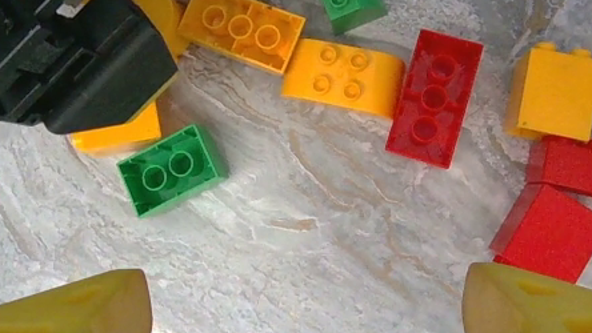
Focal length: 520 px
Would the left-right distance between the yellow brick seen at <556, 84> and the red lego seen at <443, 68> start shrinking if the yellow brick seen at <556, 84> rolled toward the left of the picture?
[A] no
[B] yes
B
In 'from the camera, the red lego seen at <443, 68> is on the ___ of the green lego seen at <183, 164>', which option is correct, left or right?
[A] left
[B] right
B
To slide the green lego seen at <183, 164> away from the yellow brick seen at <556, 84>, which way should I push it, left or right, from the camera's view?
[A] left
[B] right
A
